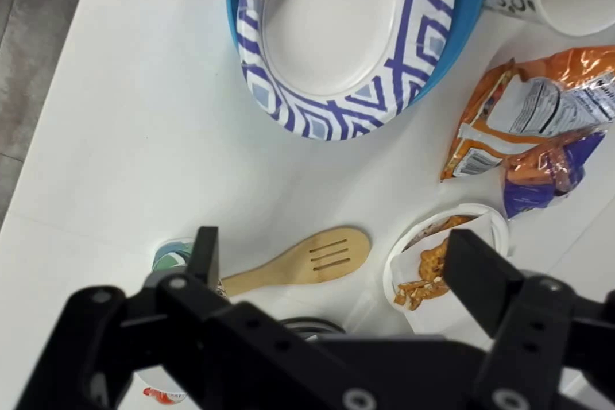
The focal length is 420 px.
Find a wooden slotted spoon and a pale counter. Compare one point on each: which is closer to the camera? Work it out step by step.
Wooden slotted spoon: pixel (332, 258), depth ≈ 43.8 cm
Pale counter: pixel (111, 169), depth ≈ 35.2 cm
Depths: 35.2 < 43.8
Closer to the camera: pale counter
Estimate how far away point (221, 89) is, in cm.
34.0
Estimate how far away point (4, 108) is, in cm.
108.0
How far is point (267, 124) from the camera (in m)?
0.361
